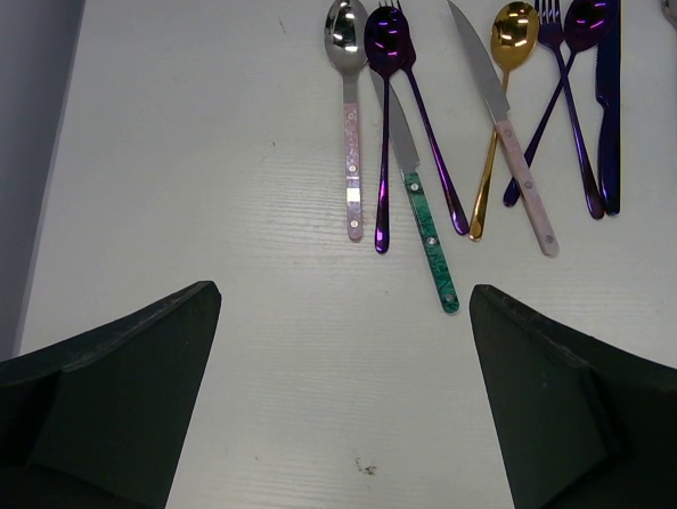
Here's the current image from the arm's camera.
Which side of the gold spoon at x=515, y=29, left or right from the camera's view, can a gripper come in from sideways with no risk of bumping the purple spoon at x=385, y=29?
Right.

To slide the purple spoon at x=385, y=29 until it touches the gold spoon at x=515, y=29, which way, left or right, must the purple spoon at x=385, y=29 be pushed as seen in the image?
Right.

